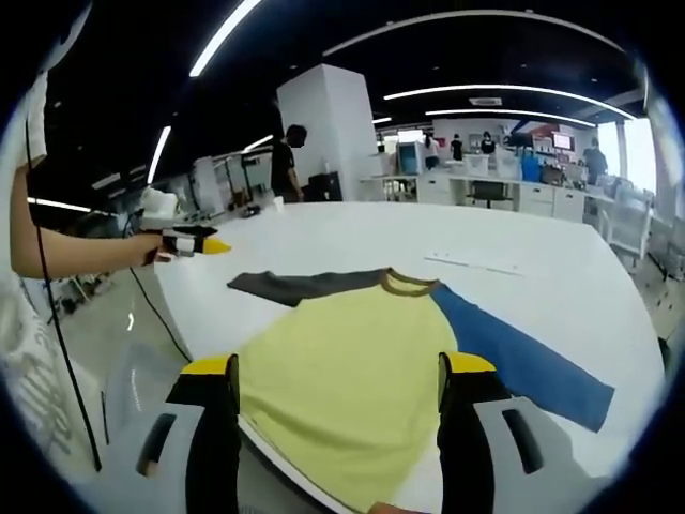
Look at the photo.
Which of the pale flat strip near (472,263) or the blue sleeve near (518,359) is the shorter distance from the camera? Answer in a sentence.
The blue sleeve is the nearer one.
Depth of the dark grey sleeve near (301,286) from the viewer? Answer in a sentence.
I'd estimate 22.1 in.
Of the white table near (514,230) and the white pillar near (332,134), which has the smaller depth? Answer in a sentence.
The white table is closest.
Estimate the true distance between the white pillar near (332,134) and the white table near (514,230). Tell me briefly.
approx 107.7 in
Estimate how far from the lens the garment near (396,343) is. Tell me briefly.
Around 13.5 in.
